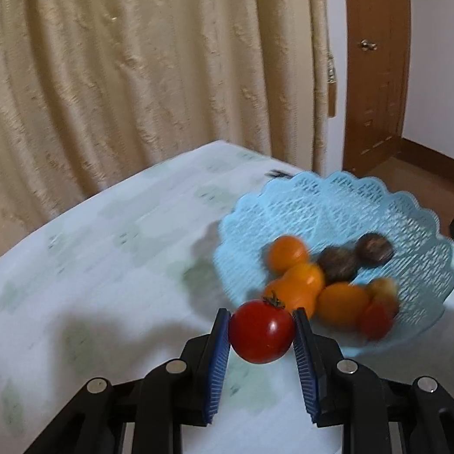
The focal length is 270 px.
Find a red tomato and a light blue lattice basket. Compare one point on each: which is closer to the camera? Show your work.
Red tomato: pixel (260, 330), depth ≈ 10.8 cm
Light blue lattice basket: pixel (333, 210), depth ≈ 30.3 cm
Compare the depths: 10.8 < 30.3
Closer: red tomato
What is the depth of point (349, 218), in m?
0.297
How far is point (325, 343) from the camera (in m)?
0.094
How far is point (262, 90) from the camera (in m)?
0.722
